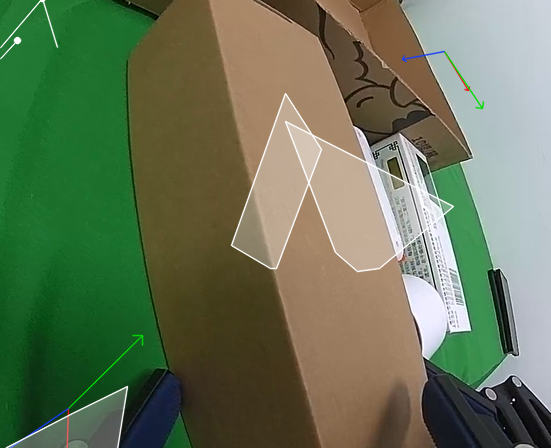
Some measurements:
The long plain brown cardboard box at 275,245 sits 9.4 centimeters from the camera.
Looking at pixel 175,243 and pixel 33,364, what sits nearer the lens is pixel 33,364.
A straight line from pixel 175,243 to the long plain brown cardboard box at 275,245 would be 3.9 centimeters long.
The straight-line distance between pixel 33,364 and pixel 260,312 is 7.2 centimeters.
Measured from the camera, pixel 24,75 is 11.3 centimeters away.
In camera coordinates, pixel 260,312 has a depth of 9.2 centimeters.
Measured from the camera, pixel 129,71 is 15.2 centimeters away.
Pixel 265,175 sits 10.2 centimeters from the camera.
